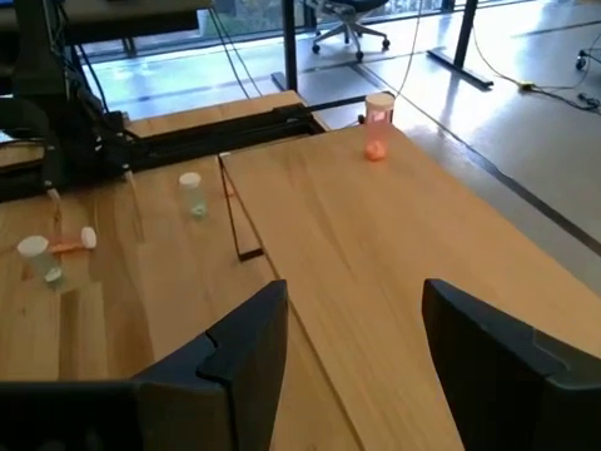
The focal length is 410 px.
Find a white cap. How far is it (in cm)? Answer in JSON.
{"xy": [33, 244], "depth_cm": 43.9}
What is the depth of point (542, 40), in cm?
346.5
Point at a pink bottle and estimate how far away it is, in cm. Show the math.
Location: (378, 100)
Endpoints: (376, 161), (380, 93)
Span in pixels = √((380 - 376)² + (161 - 93)²) = 68 px
Actual span ≈ 6.5 cm
Distance from the camera = focal length × actual span / span in pixels = 410 × 6.5 / 68 = 39.2 cm
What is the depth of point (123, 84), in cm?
289.4
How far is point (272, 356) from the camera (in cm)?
8.4
